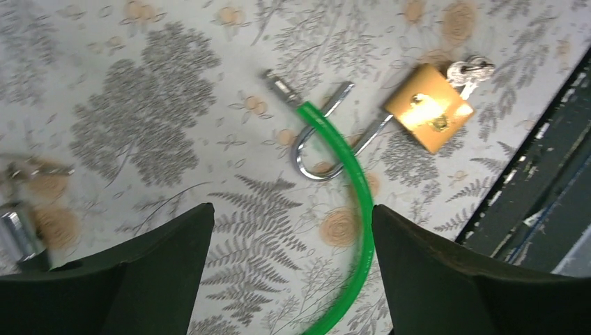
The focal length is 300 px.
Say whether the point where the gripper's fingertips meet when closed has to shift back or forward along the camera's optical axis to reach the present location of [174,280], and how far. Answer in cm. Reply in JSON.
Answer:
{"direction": "back", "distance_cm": 4.8}

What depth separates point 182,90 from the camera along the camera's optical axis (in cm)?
21.6

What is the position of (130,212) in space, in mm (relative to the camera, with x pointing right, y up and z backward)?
(-135, -34, -241)

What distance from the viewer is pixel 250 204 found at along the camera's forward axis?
0.25 metres

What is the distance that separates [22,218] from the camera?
0.22m

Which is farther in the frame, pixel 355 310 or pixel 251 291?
pixel 355 310

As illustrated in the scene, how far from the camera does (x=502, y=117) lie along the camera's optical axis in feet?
0.84

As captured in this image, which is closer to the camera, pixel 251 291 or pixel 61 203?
pixel 61 203

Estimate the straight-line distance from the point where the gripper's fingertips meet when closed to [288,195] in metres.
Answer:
0.10

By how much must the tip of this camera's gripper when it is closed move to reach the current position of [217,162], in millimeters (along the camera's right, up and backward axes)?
(-60, 25, -88)

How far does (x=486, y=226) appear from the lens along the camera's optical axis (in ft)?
0.96

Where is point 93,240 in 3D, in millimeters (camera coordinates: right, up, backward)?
(-168, -57, -244)

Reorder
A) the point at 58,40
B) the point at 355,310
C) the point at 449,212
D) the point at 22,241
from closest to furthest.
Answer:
the point at 58,40
the point at 22,241
the point at 449,212
the point at 355,310

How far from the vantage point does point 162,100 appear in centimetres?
21.6

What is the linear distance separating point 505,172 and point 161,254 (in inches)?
11.85

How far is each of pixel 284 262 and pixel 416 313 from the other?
193 millimetres

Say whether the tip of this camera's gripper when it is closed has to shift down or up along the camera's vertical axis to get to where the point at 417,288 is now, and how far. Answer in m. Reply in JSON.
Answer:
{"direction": "down", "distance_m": 0.018}

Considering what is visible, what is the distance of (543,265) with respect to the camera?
0.32 m

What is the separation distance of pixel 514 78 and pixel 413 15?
0.345ft

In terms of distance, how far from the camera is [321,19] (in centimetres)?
21.2

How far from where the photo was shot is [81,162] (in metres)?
0.22

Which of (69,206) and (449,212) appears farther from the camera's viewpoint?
(449,212)

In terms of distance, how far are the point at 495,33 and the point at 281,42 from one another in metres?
0.17

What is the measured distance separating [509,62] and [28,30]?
0.35 metres

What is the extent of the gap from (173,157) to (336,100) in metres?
0.13

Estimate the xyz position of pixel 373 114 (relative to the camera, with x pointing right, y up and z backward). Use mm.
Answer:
(61, 45, -240)

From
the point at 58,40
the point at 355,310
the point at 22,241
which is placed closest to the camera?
the point at 58,40
